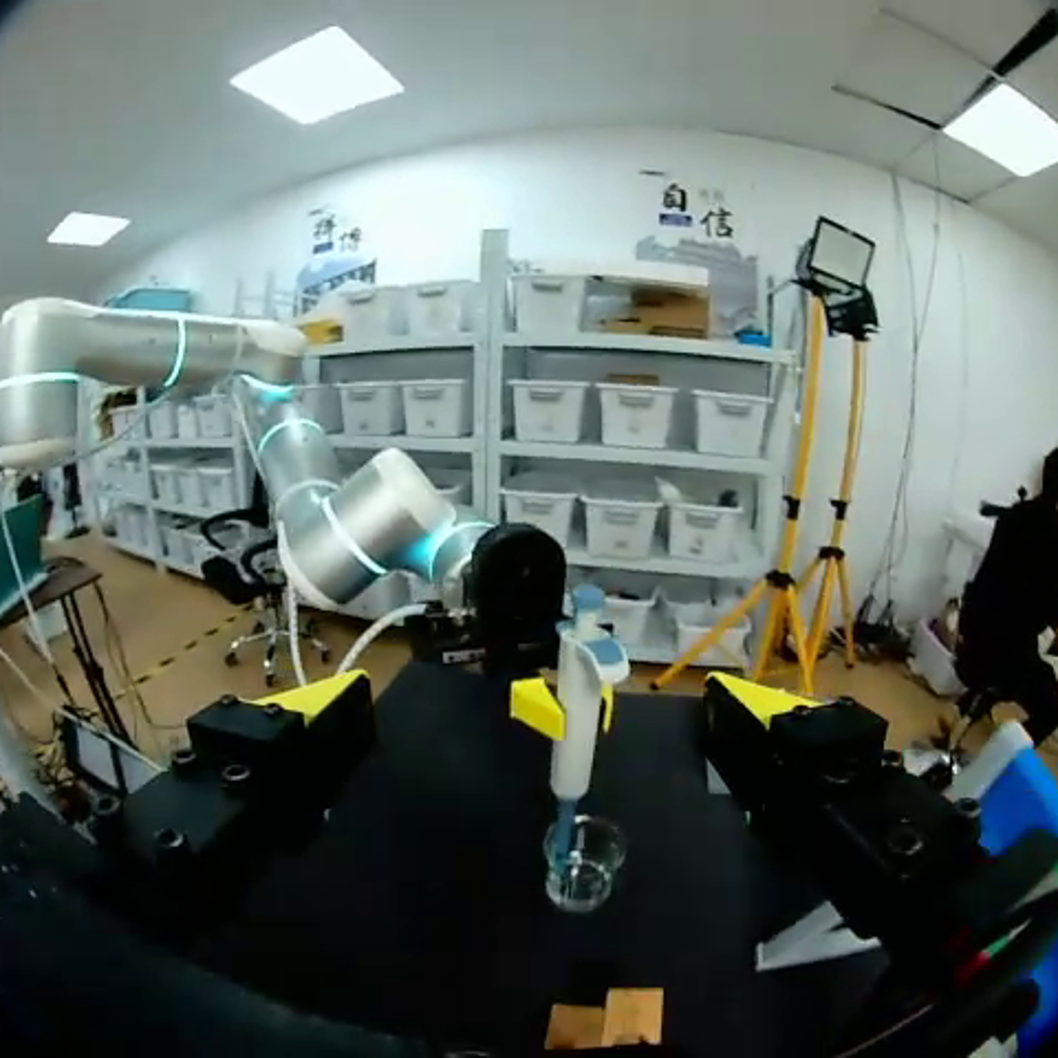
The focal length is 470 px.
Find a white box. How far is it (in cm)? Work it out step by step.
Pixel: (547, 408)
Edges: (514, 411), (583, 411)
Size in the image = 583 - 514 = 69 px
True size ≈ 25.4 cm
Distance = focal length * true size / size in the image = 470 * 25.4 / 69 = 173.0 cm
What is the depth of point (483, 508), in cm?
183.6
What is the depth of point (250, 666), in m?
1.74
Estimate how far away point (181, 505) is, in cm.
229.4
